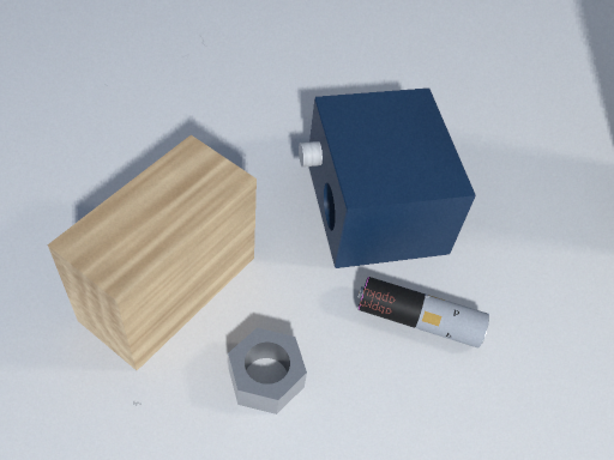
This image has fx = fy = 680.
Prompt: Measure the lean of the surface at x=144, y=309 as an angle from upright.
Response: 0 deg

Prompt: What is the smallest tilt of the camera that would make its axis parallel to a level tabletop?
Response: 54 deg

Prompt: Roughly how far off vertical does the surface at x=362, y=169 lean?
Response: 90 deg

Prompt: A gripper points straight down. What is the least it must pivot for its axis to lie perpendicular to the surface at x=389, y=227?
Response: 90 deg

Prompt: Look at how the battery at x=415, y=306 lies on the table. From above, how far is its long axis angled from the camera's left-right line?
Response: 18 deg

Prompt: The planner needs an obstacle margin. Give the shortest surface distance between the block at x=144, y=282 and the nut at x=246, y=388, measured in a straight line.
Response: 2.6 cm

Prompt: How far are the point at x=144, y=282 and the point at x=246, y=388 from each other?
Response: 5.4 cm

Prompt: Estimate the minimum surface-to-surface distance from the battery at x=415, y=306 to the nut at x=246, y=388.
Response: 3.1 cm

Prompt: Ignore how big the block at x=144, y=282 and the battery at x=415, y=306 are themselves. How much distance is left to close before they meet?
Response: 4.7 cm

